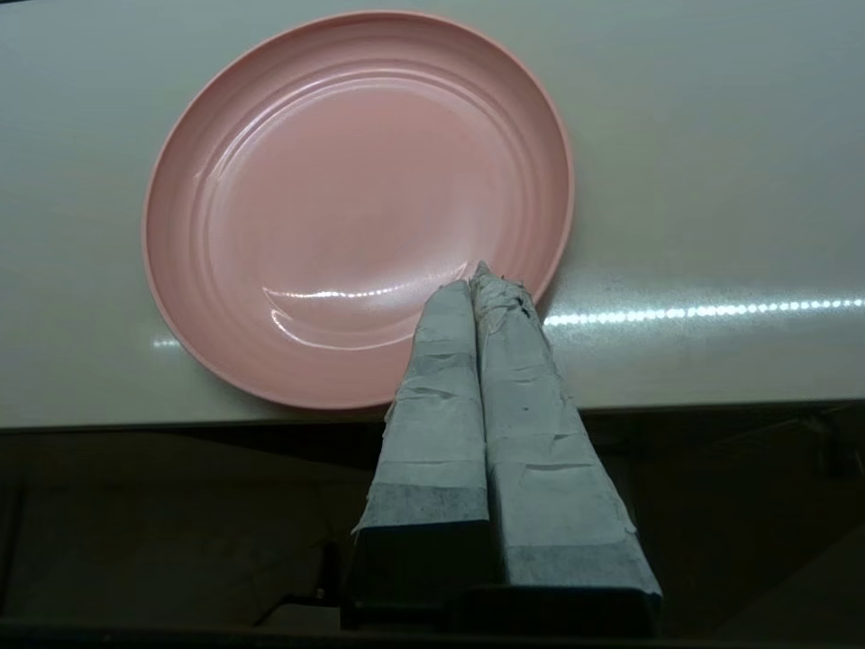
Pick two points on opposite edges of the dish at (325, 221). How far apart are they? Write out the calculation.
Real size ≈ 19.5 cm
Opposite edges: (168, 325), (538, 82)
Size in the image = √((538 − 168)² + (325 − 82)²) = 443 px
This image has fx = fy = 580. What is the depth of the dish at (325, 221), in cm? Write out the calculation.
Depth = focal length × real size ÷ size in the image = 580 × 19.5 ÷ 443 = 25.5 cm
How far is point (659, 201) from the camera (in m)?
0.259
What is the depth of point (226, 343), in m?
0.259
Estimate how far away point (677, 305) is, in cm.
24.5
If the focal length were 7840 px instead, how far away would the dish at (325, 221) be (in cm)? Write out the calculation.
Depth = focal length × real size ÷ size in the image = 7840 × 19.5 ÷ 443 = 345.1 cm
